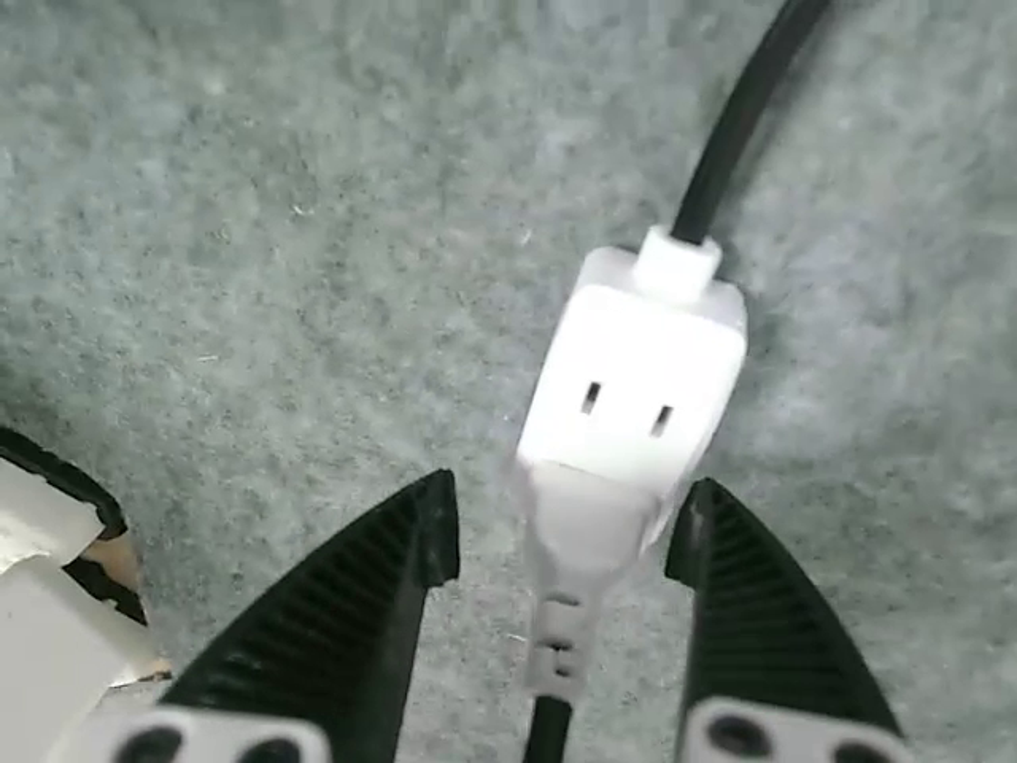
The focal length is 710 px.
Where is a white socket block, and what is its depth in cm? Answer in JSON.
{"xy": [639, 382], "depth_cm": 11.1}
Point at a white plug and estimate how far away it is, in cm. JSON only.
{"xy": [576, 549], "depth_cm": 11.5}
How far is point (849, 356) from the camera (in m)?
0.120
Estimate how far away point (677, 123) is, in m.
0.106
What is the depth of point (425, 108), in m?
0.115
